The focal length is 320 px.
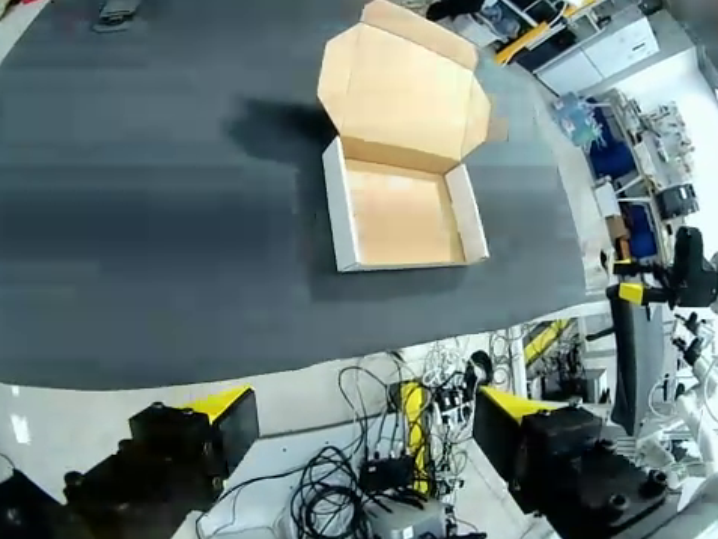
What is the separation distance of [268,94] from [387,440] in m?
1.097

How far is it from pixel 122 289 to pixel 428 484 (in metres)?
1.368

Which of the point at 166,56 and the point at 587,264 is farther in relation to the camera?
the point at 587,264

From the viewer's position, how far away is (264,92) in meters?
0.328

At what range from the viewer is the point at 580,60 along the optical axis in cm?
257.7

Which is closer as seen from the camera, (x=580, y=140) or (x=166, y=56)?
(x=166, y=56)

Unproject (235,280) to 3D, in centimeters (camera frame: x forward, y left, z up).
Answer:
(27.5, 11.3, -1.0)

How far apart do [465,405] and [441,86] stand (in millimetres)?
1354

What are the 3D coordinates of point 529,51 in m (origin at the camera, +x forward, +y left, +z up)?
(2.783, -2.037, 2.675)

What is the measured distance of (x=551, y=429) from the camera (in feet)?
0.197

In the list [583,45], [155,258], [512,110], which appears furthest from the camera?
[583,45]

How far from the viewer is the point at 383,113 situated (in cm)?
32.9

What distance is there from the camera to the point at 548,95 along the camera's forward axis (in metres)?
3.176

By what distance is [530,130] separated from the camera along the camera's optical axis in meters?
0.675

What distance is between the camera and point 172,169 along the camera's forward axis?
0.262 metres

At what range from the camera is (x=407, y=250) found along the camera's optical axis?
0.374 meters

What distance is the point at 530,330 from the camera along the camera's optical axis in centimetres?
169.5

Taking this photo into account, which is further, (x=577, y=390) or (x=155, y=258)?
(x=577, y=390)

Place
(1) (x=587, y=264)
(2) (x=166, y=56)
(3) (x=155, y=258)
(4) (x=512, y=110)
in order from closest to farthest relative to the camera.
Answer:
(3) (x=155, y=258) → (2) (x=166, y=56) → (4) (x=512, y=110) → (1) (x=587, y=264)

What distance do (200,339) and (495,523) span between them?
2.079 meters

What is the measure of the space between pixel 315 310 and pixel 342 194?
4.61 inches

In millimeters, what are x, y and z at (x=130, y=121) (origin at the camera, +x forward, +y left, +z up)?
(244, 241, 158)

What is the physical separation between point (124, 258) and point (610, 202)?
4.353m
